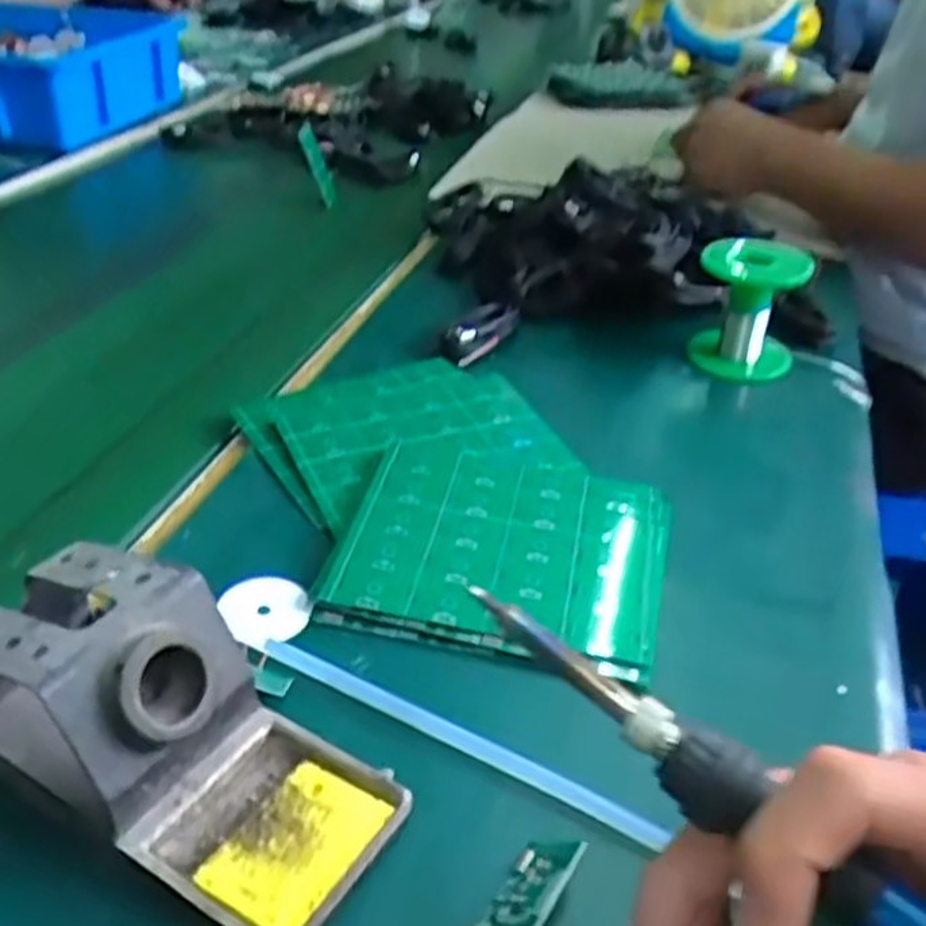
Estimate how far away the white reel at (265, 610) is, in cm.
41.2
